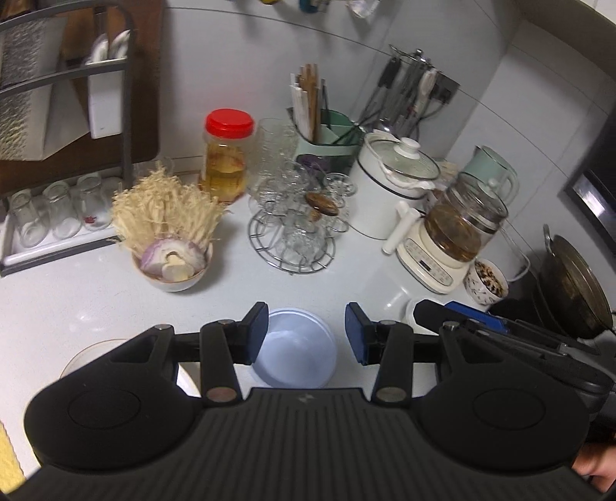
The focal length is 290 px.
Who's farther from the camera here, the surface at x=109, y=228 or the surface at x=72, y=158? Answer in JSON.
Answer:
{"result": "surface at x=109, y=228"}
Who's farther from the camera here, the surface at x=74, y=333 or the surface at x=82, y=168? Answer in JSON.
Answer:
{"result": "surface at x=82, y=168"}
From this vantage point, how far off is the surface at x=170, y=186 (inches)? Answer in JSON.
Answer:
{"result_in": 14.5}
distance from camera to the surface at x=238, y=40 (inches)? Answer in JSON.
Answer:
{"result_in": 16.1}
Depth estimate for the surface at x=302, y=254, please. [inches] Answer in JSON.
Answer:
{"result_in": 18.6}
